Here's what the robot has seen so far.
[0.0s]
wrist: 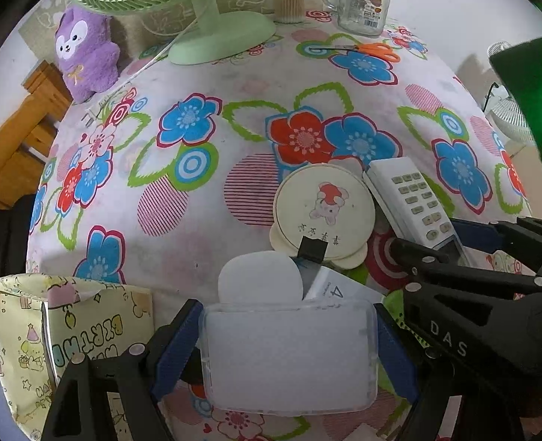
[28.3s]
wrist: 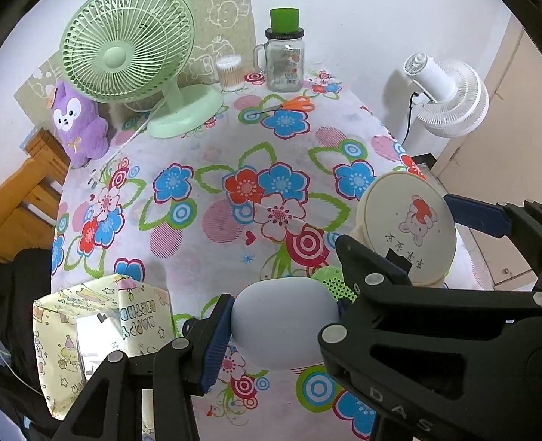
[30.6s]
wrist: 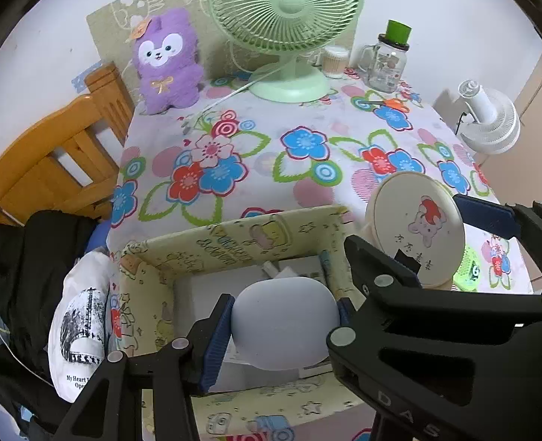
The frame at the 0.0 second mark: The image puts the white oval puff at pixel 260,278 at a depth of 14.1 cm.
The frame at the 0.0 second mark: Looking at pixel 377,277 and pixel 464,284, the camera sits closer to pixel 464,284.
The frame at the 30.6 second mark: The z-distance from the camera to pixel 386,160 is 33.5 cm.
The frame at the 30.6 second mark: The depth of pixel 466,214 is 11.2 cm.
